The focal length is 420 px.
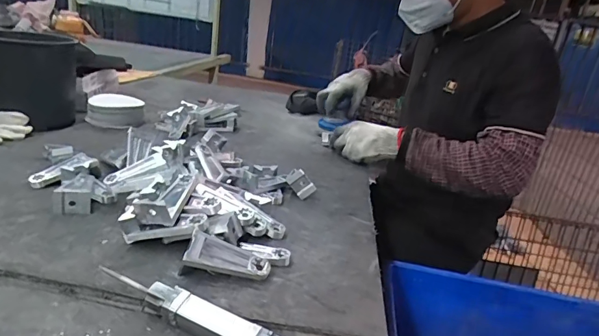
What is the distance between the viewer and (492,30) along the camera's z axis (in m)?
0.918

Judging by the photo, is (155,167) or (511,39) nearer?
(155,167)

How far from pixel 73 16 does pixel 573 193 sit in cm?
240.5

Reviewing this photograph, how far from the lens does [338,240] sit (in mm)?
577

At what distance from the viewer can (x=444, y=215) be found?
0.972 meters

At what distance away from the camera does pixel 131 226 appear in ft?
1.618

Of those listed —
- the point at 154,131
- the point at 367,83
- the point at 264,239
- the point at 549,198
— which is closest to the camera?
the point at 264,239

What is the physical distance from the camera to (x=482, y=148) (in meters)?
0.811

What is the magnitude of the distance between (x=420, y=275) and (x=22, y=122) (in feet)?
2.762

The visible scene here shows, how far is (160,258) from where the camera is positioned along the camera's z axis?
0.486 meters

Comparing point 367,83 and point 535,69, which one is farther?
point 367,83

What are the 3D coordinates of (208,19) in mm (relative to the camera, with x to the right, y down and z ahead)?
(-476, -779, 2213)

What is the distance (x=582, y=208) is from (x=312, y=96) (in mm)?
1665

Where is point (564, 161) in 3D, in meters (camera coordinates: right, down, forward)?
(1.448, -0.037, 2.301)

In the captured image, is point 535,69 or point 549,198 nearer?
point 535,69

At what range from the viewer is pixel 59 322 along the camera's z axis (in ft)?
1.240

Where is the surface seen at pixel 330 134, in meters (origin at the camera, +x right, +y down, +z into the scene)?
(0.074, -0.080, 1.008)

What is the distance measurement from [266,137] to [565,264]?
1368 mm

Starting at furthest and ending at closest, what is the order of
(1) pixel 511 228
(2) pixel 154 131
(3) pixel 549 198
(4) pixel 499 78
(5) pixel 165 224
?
(3) pixel 549 198 → (1) pixel 511 228 → (2) pixel 154 131 → (4) pixel 499 78 → (5) pixel 165 224

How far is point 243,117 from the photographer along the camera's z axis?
3.660 ft

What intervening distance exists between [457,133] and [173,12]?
190.6 centimetres

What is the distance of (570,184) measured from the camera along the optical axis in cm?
229.3

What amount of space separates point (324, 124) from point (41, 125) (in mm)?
644
